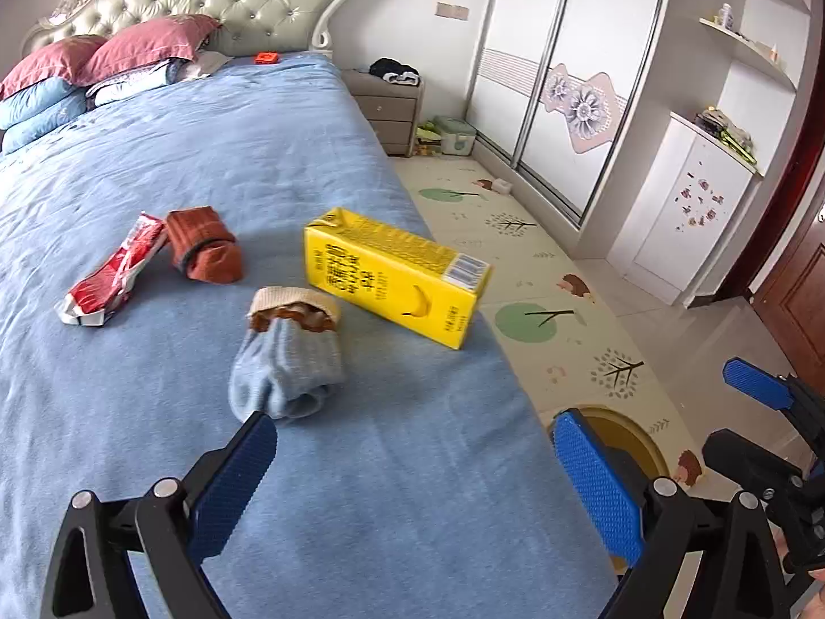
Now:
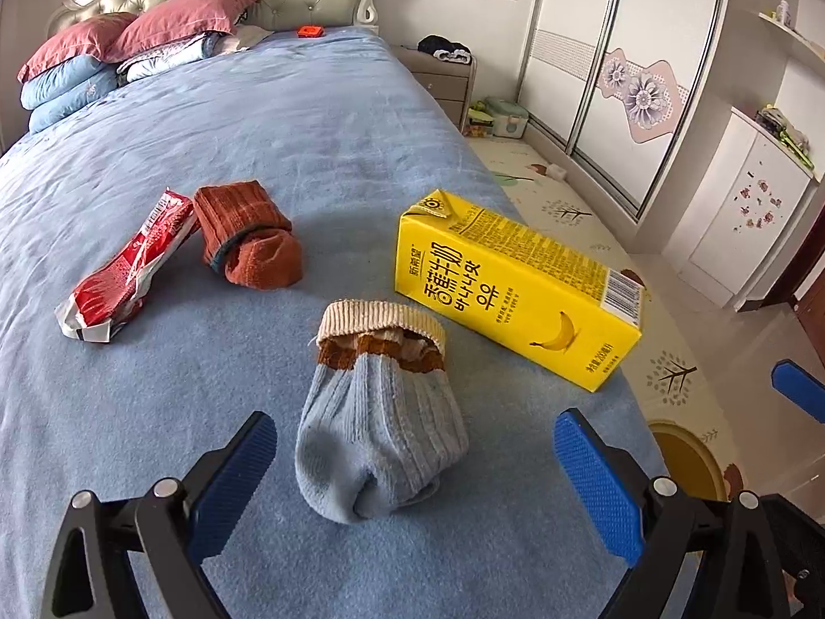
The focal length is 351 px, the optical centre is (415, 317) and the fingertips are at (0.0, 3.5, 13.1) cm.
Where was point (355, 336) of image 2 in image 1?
[273, 310]
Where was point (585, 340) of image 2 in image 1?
[437, 306]
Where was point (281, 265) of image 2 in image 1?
[227, 266]
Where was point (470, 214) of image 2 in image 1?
[356, 222]
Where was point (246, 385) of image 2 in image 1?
[202, 347]
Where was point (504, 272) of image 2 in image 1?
[374, 261]
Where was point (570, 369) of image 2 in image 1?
[434, 331]
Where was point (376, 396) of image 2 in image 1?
[279, 341]
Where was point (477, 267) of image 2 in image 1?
[357, 259]
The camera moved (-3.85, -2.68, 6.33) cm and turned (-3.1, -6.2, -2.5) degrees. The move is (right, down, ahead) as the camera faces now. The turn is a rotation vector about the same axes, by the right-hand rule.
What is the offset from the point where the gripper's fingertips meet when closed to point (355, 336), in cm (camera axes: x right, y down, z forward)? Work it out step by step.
Match in image 1: (273, 310)
Lens distortion: small
Without the rotation = (273, 310) rotated by (3.1, 6.2, 2.5) degrees = (316, 286)
Disparity in y = 286 − 336 = -50 px
Pixels from centre = 286 − 317 = -31 px
Depth = (focal length × move down − pixels from centre × move ahead) / disparity = (351 × (-2.68) − (-31) × 6.33) / (-50) = (-940.68 − (-196.23)) / (-50) = -744.45 / (-50) = 14.9 cm
Right of the camera = (x − centre x) × depth / focal length = (355 − 415) × 14.9 / 351 = -2.5 cm
Down from the camera = (y − centre y) × depth / focal length = (336 − 317) × 14.9 / 351 = 0.8 cm
Offset = (right, down, depth) − fingertips = (-2.5, 0.8, 14.9) − (0.0, 3.5, 13.1) = (-2.5, -2.7, 1.8) cm
Between the fingers? no
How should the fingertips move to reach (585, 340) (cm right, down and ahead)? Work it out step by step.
Match in image 1: (437, 306)
Lens distortion: too large to triangulate
Depth by eye ≈ 14.0 cm
Right of the camera ≈ 7.4 cm
Down from the camera ≈ 1.0 cm
Offset = (right, down, depth) − fingertips = (7.4, 1.0, 14.0) − (0.0, 3.5, 13.1) = (7.4, -2.5, 0.9) cm
Between the fingers? no
